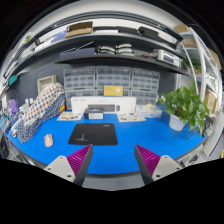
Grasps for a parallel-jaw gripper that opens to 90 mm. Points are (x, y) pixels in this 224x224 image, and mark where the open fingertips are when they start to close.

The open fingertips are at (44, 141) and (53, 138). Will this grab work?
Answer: Yes

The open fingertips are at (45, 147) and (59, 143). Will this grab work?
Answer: No

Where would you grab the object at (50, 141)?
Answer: [[43, 142], [54, 138]]

